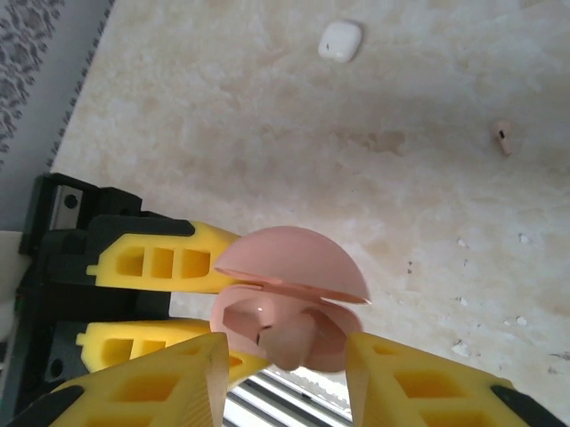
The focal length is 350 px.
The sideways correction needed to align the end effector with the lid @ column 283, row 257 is 0.1 centimeters to the left.
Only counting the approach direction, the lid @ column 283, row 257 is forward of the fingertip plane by 2.1 centimeters.
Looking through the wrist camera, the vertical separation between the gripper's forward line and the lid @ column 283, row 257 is 1.6 centimeters up.
